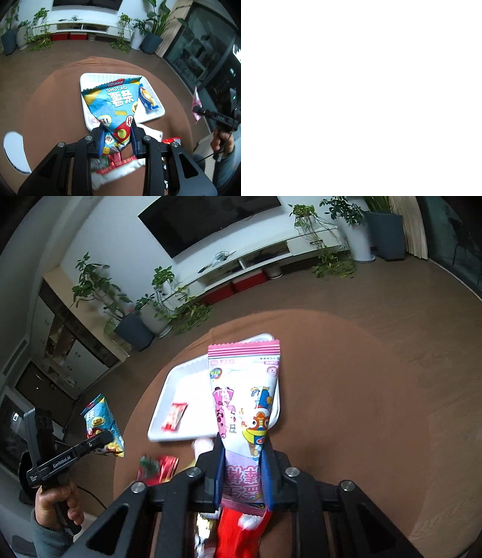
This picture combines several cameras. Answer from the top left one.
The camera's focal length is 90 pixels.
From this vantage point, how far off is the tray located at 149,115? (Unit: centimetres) ~34.8 cm
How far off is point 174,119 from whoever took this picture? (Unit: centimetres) ~39.1 cm
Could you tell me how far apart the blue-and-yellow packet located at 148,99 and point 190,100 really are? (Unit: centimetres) ~196.5 cm
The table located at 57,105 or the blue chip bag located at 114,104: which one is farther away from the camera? the table
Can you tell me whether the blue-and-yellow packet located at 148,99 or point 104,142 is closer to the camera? point 104,142
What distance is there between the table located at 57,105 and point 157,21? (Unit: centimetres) ~242.8 cm
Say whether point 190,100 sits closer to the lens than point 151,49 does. yes
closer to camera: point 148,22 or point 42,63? point 42,63
